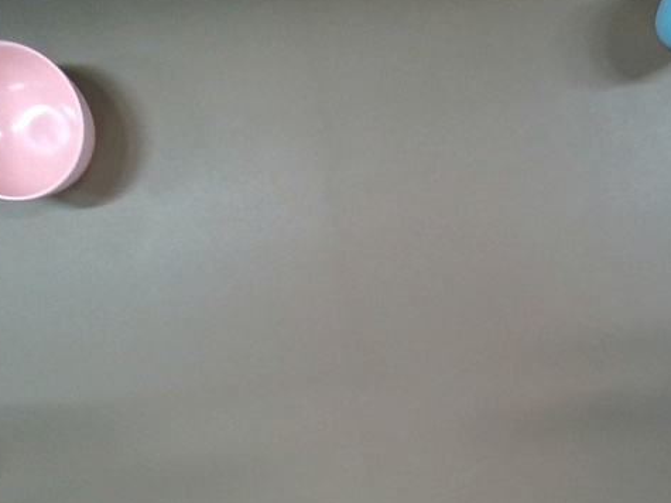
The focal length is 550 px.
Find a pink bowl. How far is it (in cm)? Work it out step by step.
Location: (23, 117)
Edge pixels: (25, 45), (25, 198)
Size in pixels = 198 − 45 = 153 px
Actual size ≈ 13.3 cm
Distance from the camera = focal length × actual size ÷ size in pixels = 550 × 13.3 ÷ 153 = 47.8 cm
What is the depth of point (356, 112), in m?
0.53
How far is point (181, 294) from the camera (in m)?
0.56
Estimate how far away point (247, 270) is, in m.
0.56
